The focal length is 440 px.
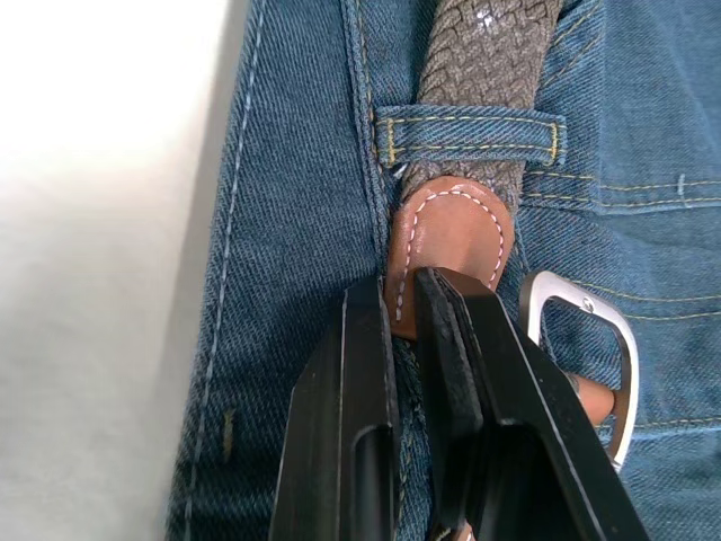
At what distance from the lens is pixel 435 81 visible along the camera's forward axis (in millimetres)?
103

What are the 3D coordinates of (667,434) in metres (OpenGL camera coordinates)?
(0.085, -0.047, -0.120)

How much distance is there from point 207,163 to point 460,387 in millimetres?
66

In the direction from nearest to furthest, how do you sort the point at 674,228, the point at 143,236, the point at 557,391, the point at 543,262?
the point at 557,391, the point at 143,236, the point at 543,262, the point at 674,228

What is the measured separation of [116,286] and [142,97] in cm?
3.8

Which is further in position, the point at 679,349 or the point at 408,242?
the point at 679,349

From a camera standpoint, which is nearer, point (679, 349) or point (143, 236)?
point (143, 236)

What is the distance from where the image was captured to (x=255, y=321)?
3.35 inches

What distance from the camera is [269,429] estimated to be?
0.267ft

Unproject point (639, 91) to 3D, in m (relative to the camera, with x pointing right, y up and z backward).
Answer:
(0.094, 0.059, -0.147)

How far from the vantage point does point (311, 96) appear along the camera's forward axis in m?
0.098

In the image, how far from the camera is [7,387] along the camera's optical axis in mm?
74

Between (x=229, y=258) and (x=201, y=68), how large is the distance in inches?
1.66

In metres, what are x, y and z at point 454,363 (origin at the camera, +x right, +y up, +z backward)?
(0.014, -0.014, -0.065)

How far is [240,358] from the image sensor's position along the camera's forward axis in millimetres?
83

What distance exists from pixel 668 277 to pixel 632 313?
2.4 centimetres

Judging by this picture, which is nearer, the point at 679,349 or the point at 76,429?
the point at 76,429

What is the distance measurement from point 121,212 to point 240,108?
3.1 centimetres

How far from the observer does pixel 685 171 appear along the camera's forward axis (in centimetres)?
14.8

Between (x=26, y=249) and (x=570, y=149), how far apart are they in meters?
0.128

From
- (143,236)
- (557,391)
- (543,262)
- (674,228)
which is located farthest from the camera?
(674,228)

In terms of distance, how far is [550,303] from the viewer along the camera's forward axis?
11.2cm

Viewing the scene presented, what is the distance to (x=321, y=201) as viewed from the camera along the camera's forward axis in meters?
0.096
